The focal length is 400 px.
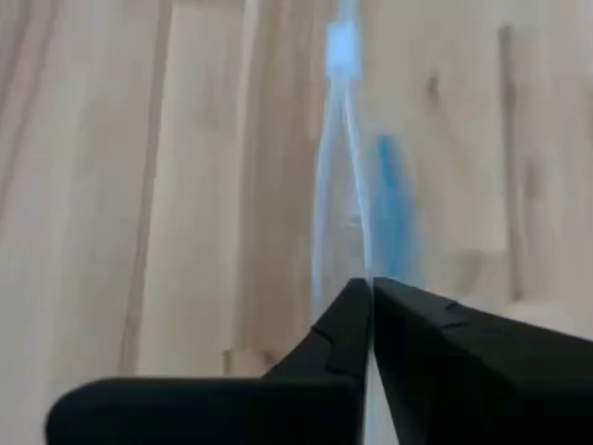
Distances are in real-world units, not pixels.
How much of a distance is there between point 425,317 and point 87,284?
0.200 meters

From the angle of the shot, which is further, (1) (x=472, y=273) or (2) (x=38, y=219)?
(1) (x=472, y=273)

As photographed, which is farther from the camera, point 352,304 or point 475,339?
point 352,304

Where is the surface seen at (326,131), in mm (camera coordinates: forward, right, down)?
(250, 19, -57)

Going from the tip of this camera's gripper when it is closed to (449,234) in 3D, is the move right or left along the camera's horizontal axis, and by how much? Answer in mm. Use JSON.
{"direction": "right", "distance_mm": 78}

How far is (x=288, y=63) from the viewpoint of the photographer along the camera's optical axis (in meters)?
0.255

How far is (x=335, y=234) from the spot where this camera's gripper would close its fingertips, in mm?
133

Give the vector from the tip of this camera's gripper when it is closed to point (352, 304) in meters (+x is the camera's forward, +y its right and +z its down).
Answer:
(-0.024, -0.007, -0.002)

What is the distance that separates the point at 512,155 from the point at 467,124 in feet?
0.123

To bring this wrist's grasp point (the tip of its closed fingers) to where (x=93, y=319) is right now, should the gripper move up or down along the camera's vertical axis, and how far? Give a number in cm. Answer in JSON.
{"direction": "down", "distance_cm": 3.2}

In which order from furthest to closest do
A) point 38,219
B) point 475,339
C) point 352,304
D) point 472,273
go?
point 472,273 → point 38,219 → point 352,304 → point 475,339

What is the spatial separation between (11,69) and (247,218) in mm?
154

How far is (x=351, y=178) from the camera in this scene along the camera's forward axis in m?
0.247

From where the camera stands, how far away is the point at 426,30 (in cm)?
26.9

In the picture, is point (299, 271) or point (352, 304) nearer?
point (352, 304)

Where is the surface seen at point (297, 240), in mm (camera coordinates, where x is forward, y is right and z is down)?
(237, 1, 11)

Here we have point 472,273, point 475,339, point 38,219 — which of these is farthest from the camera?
point 472,273

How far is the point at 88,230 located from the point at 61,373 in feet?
0.244

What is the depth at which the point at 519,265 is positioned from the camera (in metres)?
0.249

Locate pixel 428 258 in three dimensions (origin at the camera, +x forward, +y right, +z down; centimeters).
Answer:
(24.3, 8.2, 2.3)

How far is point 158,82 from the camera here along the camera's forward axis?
9.60 inches

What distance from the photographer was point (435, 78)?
26.4 cm

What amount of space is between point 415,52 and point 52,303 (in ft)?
0.868

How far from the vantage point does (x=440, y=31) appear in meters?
0.270

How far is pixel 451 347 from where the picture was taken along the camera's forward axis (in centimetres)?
6.1

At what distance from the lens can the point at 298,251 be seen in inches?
9.29

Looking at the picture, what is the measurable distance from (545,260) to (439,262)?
2.97 inches
